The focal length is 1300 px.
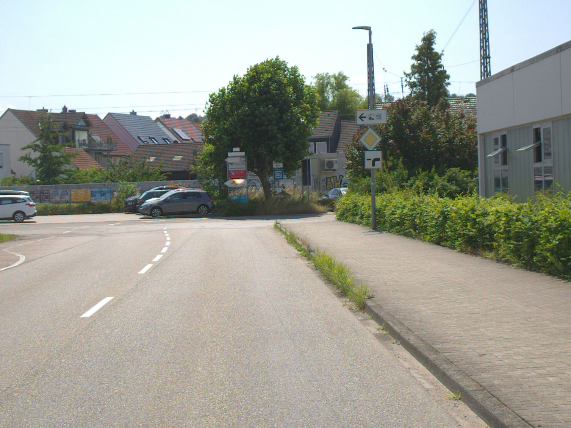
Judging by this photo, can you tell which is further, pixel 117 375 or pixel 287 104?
pixel 287 104

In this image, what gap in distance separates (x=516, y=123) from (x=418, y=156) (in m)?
20.4

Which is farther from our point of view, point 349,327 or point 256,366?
point 349,327

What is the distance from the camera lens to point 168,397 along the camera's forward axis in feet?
31.8

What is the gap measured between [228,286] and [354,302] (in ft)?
11.9

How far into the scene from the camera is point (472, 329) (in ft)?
43.4

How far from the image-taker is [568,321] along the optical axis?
13.2 m

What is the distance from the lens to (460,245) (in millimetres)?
28024

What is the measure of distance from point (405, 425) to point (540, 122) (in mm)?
24551

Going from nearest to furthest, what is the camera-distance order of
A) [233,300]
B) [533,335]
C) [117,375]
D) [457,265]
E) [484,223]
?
[117,375], [533,335], [233,300], [457,265], [484,223]

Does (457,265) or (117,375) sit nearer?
(117,375)

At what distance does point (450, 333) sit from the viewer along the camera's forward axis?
508 inches

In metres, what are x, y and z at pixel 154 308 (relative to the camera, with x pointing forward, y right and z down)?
(17.14, -1.74, 1.24)

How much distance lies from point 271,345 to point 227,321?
2351 mm

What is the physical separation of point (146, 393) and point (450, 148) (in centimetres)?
4645

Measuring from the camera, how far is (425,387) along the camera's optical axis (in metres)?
10.2

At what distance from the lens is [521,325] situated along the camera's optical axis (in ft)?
43.2

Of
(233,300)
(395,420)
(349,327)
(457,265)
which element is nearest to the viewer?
(395,420)

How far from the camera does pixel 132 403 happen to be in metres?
9.41

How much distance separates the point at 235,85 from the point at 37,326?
61.1m

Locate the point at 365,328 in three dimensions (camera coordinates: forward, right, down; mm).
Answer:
(14715, 908, 1285)

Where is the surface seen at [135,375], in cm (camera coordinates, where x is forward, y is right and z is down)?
(1089, -126, 135)

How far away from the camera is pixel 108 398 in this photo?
379 inches
